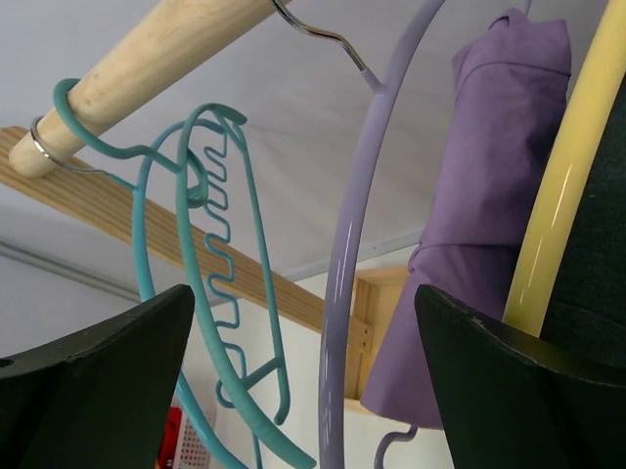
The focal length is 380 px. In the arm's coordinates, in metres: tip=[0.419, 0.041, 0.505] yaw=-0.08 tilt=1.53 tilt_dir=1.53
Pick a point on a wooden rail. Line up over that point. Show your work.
Wooden rail: pixel (166, 49)
Going straight down, the gripper lands at: (546, 446)
Error right in the picture ≈ -0.017 m
Error up in the picture ≈ 0.089 m
Picture right, in the arm's axes = (cos(yaw), sin(yaw)) = (cos(-0.08), sin(-0.08)) = (0.997, -0.080)
Picture up, in the arm's axes = (-sin(yaw), cos(yaw)) = (0.080, 0.997)
Move = error right × picture right + error up × picture up = -0.017 × (0.997, -0.080) + 0.089 × (0.080, 0.997) = (-0.010, 0.090) m
New position = tip + move = (0.419, 0.041) + (-0.010, 0.090) = (0.409, 0.131) m
Length of the move = √((-0.010)² + 0.090²) = 0.091 m
Lined up before the move (within 0.02 m)? 0.091 ≥ 0.02, so no
